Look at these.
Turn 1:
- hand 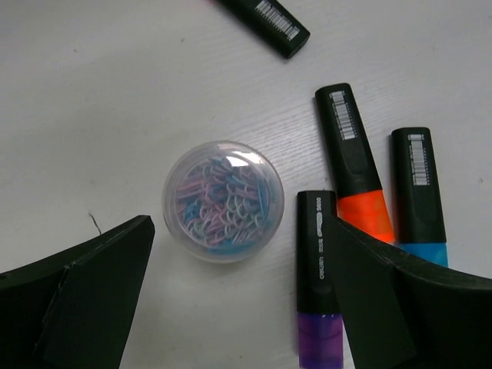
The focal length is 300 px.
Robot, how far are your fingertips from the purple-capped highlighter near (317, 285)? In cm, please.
6.6

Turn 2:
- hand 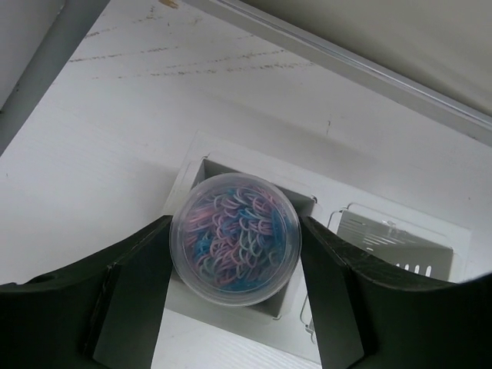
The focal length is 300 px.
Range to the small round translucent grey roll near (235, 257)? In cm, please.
13.6

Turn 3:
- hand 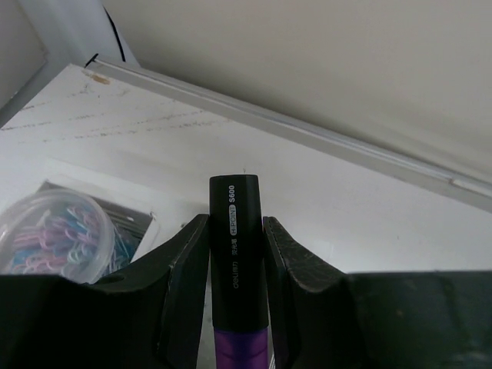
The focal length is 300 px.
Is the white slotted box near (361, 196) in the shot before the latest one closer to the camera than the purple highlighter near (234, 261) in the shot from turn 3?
no

